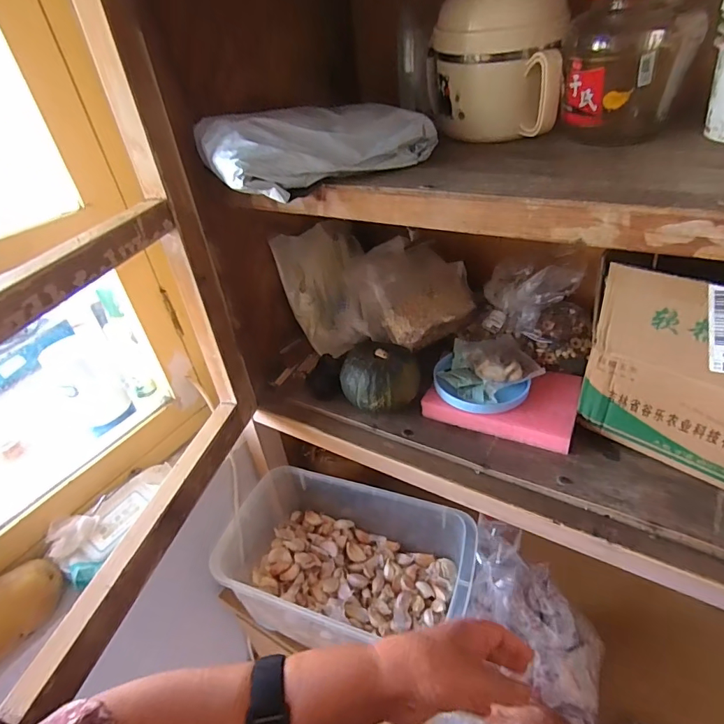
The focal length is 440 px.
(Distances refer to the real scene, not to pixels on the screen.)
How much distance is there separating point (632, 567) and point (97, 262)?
53.7 cm

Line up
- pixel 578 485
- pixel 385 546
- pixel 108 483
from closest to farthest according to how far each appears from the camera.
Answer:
pixel 578 485 < pixel 108 483 < pixel 385 546

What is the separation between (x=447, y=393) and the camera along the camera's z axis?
1.866 ft

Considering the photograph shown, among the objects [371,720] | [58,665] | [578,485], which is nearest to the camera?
[371,720]

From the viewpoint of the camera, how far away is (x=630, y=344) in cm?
44.2

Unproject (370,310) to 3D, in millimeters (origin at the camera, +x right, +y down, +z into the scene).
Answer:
(13, -74, 635)

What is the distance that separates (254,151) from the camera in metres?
0.38

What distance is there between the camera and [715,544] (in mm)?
403

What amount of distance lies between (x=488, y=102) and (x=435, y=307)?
0.838ft

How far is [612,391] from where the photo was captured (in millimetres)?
482

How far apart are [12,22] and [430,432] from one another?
0.60 m

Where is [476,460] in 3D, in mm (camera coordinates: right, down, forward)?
(133, 115, 511)

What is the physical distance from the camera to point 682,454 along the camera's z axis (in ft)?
1.52

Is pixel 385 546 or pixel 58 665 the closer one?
pixel 58 665

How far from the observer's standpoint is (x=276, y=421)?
61.1 cm

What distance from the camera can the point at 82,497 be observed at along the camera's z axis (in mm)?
595

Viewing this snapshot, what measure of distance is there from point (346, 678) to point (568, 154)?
50.3 cm

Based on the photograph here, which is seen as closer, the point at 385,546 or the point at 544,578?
the point at 544,578

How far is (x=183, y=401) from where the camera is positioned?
0.70 metres

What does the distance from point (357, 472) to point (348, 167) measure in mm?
493

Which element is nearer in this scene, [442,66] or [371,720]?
[371,720]

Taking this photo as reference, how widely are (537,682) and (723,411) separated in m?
0.37

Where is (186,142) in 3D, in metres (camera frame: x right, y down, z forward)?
(-0.177, -0.221, 0.444)
